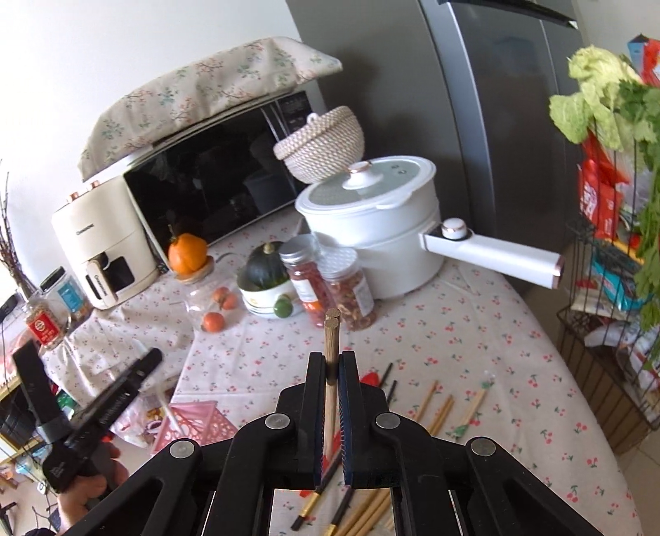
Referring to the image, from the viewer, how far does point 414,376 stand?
0.376 meters

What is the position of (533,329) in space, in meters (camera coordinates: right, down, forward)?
(0.277, 0.071, 0.355)

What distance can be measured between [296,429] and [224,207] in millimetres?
655

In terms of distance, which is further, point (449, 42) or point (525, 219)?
point (525, 219)

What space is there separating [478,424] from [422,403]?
0.074 m

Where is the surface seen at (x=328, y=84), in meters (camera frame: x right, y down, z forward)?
(-0.013, -0.568, 0.776)

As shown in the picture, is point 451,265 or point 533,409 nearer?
point 533,409

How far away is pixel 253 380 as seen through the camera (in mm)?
454

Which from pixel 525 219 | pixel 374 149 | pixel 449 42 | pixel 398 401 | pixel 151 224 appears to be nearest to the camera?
pixel 398 401

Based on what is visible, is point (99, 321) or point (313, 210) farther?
point (99, 321)

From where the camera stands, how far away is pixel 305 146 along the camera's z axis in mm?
497

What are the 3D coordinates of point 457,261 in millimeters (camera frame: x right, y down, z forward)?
(227, -31, 528)

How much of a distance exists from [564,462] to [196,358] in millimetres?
597

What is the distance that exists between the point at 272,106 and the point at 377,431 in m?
0.684

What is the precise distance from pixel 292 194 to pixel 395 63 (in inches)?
15.61

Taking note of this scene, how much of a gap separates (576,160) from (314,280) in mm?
953

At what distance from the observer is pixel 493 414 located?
0.288 meters

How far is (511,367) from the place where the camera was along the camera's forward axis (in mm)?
326

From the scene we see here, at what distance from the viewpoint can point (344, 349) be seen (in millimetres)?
456

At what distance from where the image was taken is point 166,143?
530 millimetres

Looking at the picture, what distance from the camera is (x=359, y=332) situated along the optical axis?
47.5 cm

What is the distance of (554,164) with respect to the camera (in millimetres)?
644

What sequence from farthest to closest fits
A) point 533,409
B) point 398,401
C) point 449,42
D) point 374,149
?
point 374,149 → point 449,42 → point 398,401 → point 533,409
